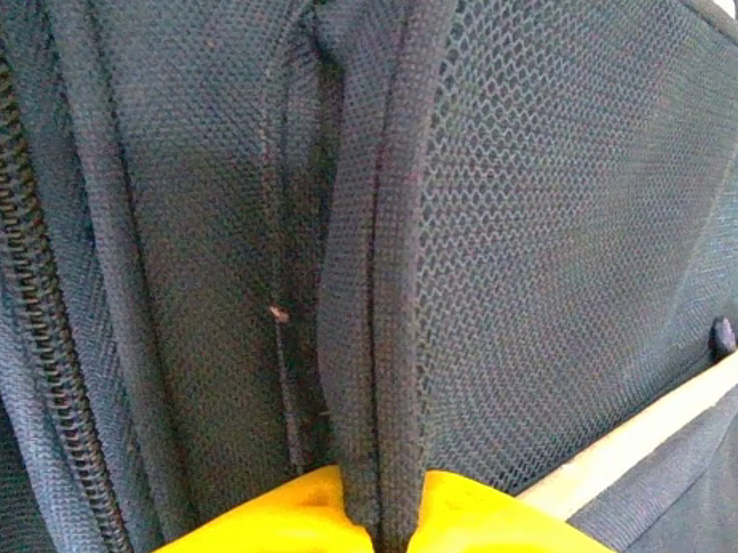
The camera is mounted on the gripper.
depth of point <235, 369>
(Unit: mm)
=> 99 mm
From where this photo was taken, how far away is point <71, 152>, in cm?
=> 8.6 cm
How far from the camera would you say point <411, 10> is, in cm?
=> 7.7 cm
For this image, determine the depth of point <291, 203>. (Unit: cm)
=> 9.7 cm
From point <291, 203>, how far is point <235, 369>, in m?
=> 0.028 m
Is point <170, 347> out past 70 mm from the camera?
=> yep
